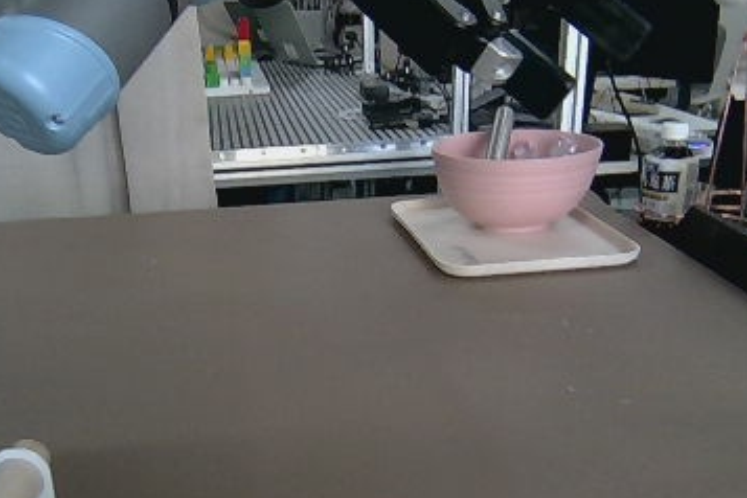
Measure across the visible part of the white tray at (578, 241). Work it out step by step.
Actual span ≈ 25.4 cm
Edge pixels: (409, 233), (638, 250)
Span in the image = √((638 − 409)² + (250 − 233)²) = 230 px
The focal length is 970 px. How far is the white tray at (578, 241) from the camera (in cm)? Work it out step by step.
Depth = focal length × actual span ÷ span in the image = 970 × 25.4 ÷ 230 = 107.1 cm
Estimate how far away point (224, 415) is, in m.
0.74
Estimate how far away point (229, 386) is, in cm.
79.0
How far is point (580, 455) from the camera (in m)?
0.66
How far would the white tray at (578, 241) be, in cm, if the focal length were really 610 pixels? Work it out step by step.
Depth = focal length × actual span ÷ span in the image = 610 × 25.4 ÷ 230 = 67.4 cm
